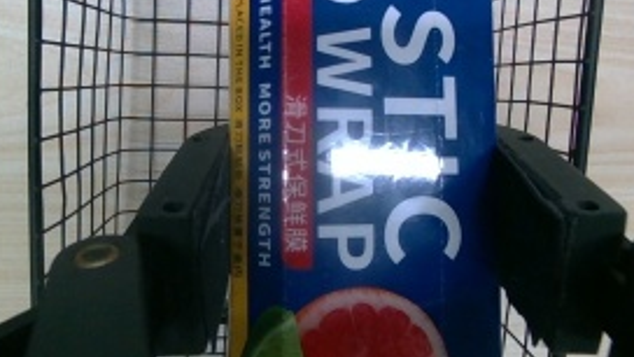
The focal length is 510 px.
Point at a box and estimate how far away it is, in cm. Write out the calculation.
Position in the image: (367, 288)
Edges: (231, 130), (492, 130)
Span in the image = 492 - 231 = 261 px
Physical span ≈ 4.7 cm
Distance from the camera = focal length × physical span / span in the image = 510 × 4.7 / 261 = 9.2 cm
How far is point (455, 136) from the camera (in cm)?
9.1
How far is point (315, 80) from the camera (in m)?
0.088
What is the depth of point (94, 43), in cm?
20.0
